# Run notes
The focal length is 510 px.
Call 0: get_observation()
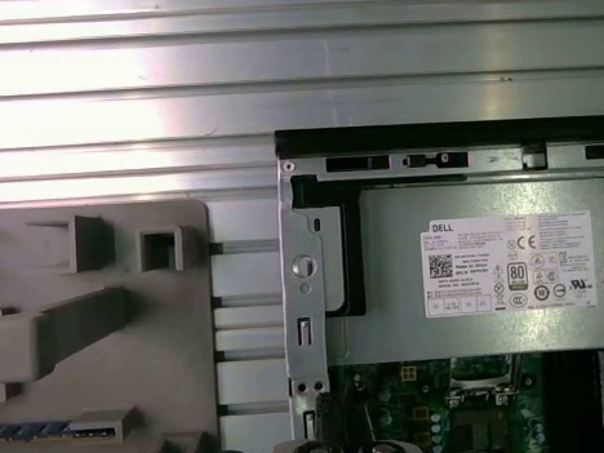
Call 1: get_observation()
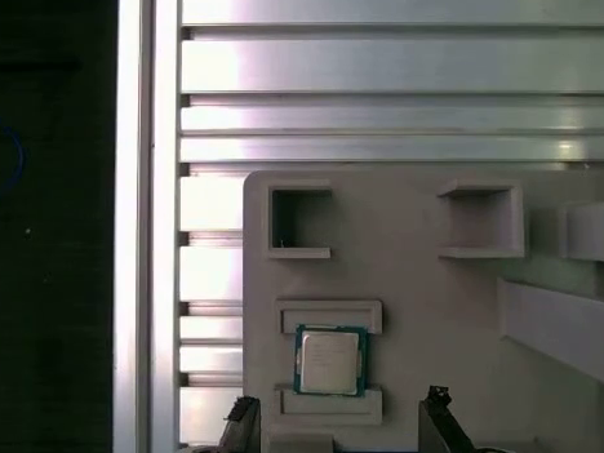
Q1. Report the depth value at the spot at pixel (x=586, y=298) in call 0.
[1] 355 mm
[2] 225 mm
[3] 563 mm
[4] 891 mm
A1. [2] 225 mm

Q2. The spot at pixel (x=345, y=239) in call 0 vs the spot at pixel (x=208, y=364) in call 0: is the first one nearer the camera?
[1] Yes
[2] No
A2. [1] Yes

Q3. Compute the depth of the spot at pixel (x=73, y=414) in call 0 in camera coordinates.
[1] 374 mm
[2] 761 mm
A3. [1] 374 mm

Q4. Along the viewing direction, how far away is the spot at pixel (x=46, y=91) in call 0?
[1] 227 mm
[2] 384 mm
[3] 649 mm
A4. [2] 384 mm

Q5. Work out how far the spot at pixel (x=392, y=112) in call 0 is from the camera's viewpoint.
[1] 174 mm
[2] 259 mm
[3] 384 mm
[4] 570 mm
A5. [3] 384 mm

